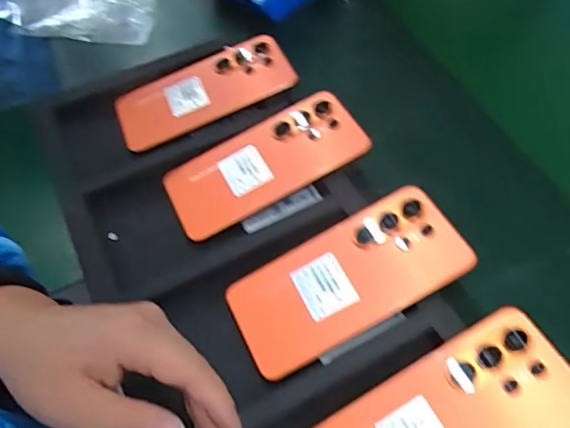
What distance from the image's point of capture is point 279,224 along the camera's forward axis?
379 millimetres

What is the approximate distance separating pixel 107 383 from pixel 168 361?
33 mm

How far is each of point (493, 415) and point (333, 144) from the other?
0.232 m

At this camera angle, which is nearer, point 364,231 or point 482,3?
point 364,231

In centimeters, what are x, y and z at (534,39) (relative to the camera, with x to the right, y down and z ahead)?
(59.0, -41.3, 113.5)

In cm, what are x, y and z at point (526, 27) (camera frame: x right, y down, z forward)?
(55.7, -43.0, 110.7)

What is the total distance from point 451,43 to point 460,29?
1.86 inches

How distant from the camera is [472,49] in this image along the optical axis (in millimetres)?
1184

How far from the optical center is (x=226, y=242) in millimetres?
384

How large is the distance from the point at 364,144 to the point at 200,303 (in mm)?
183

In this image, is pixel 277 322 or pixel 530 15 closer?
pixel 277 322

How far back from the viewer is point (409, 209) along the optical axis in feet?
1.179

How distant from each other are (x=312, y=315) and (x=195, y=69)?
0.930 feet

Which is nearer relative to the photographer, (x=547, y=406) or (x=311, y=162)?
(x=547, y=406)

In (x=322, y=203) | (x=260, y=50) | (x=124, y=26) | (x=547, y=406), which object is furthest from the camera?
(x=124, y=26)

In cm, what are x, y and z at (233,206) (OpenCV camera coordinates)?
(-4.3, -0.6, 40.1)

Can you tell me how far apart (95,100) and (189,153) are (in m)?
0.133

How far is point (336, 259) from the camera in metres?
0.352

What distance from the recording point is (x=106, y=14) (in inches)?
23.37

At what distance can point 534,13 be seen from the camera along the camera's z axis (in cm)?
107.3

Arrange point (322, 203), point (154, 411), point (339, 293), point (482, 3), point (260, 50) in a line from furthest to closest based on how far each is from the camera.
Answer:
point (482, 3) > point (260, 50) > point (322, 203) > point (339, 293) > point (154, 411)

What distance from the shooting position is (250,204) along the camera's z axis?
40.0 centimetres

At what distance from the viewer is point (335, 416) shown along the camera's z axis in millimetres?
302
